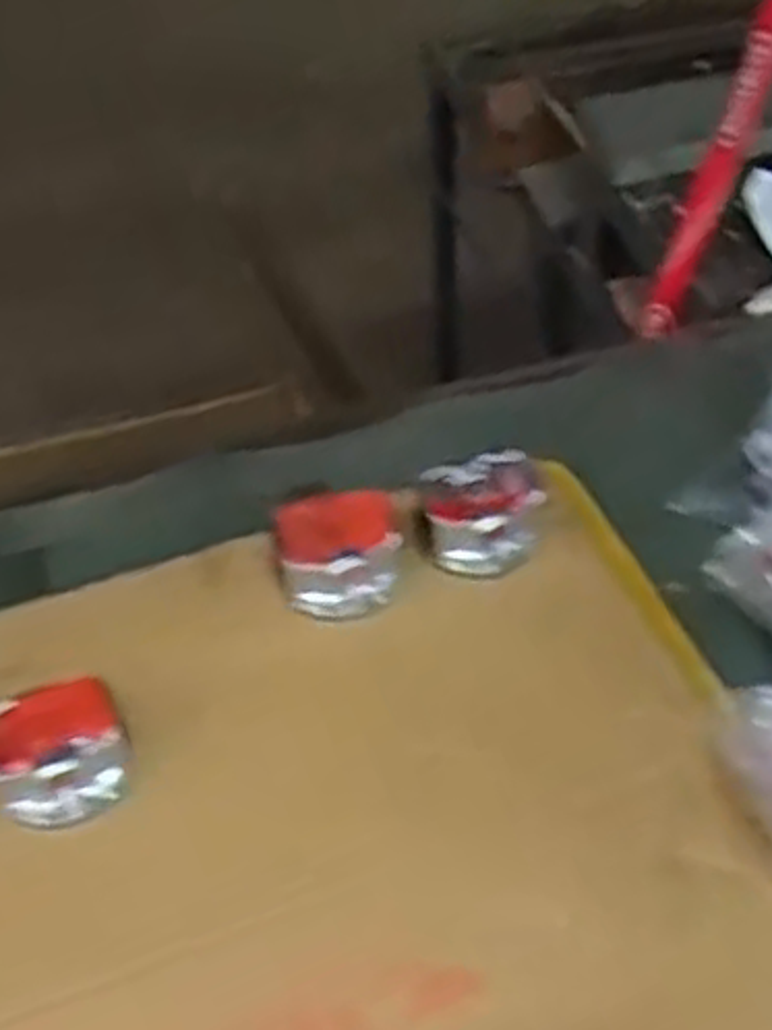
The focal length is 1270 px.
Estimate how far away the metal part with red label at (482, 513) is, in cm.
73.0
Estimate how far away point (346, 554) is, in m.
0.68
